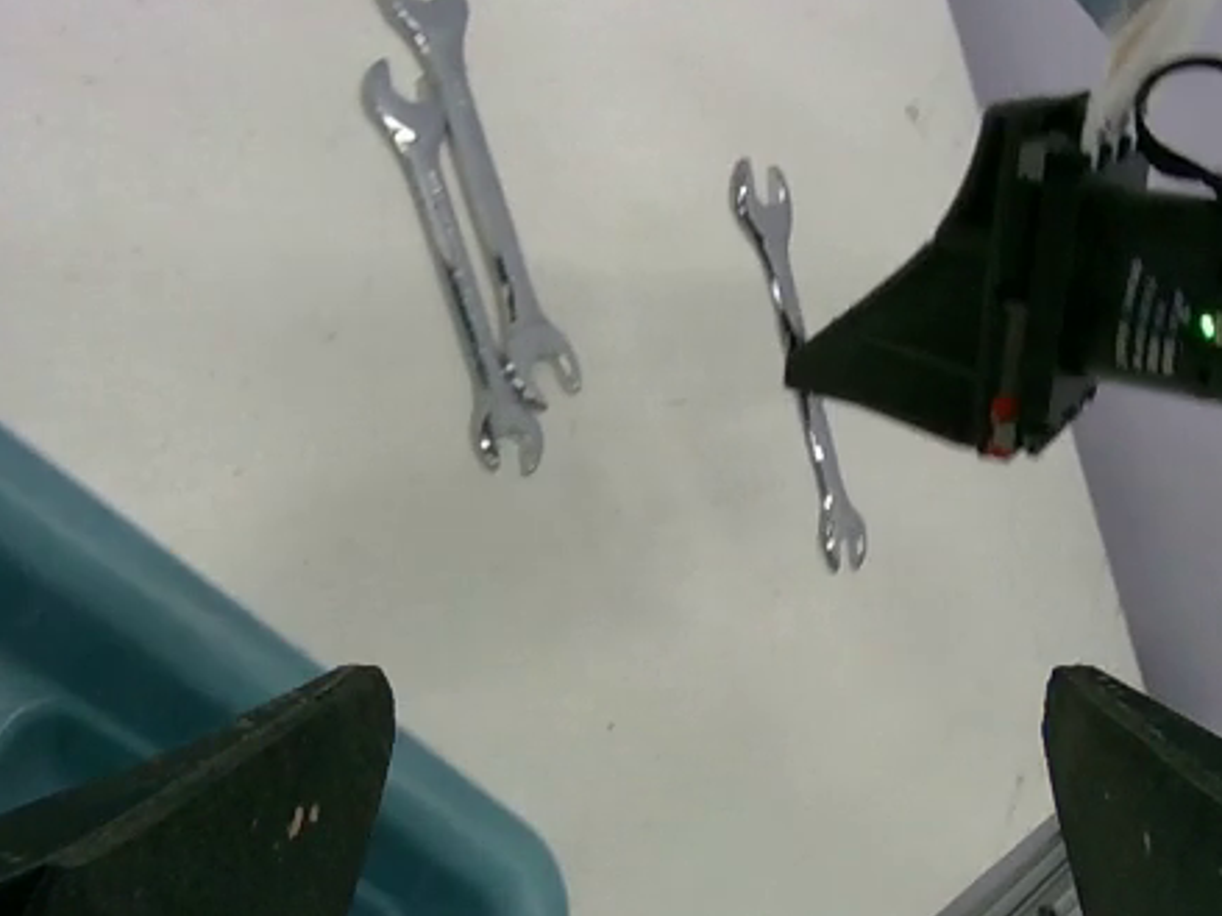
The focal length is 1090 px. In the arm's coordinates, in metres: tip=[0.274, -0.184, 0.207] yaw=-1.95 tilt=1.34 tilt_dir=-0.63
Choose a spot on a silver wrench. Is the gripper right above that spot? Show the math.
Silver wrench: at (435, 18)
Spot straight below the gripper: (143, 820)
Offset right in the image ~ 0.047 m
Offset up in the image ~ 0.308 m
Image right, in the arm's axes = (cos(yaw), sin(yaw)) = (cos(-1.95), sin(-1.95)) = (-0.370, -0.929)
Image up, in the arm's axes = (-sin(yaw), cos(yaw)) = (0.929, -0.370)
Move = offset right * image right + offset up * image up = 0.047 * (-0.370, -0.929) + 0.308 * (0.929, -0.370) = (0.269, -0.158) m
Goal = tip + move = (0.274, -0.184) + (0.269, -0.158) = (0.543, -0.342) m
Distance to move = sqrt(0.269**2 + (-0.158)**2) = 0.312 m
Lined up (within 0.02 m)? 0.312 >= 0.02, so no
